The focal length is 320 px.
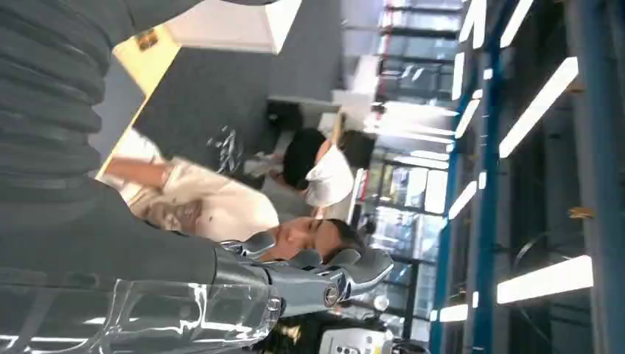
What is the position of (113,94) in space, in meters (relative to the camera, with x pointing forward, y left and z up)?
(0.553, 0.348, 0.148)

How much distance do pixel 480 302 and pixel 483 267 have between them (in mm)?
325

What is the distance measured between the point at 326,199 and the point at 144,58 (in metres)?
1.493

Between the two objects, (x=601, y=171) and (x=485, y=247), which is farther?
(x=485, y=247)

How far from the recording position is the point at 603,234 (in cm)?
178.7

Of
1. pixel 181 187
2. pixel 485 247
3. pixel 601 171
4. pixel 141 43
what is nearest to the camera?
pixel 141 43

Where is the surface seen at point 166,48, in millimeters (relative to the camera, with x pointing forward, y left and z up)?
(695, 321, 287)

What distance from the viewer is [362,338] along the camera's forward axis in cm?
155.2

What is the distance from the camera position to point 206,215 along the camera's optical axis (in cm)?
89.3

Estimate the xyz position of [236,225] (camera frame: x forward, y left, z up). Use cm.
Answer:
(89.8, 21.5, -13.0)

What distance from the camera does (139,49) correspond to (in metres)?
0.622

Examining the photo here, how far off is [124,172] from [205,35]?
46.1 cm

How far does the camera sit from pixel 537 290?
212.8 centimetres

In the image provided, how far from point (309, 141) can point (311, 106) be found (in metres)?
0.943

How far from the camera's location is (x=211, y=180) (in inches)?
38.04

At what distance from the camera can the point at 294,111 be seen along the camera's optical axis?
9.591 ft

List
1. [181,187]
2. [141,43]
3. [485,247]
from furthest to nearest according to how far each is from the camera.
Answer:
[485,247] > [181,187] > [141,43]

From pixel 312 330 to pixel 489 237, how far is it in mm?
2260

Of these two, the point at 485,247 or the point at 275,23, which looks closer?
the point at 275,23

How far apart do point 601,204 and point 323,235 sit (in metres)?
1.991

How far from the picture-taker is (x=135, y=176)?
895 mm

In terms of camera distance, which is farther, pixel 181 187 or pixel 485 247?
pixel 485 247

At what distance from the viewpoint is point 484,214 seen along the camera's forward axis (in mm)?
3141
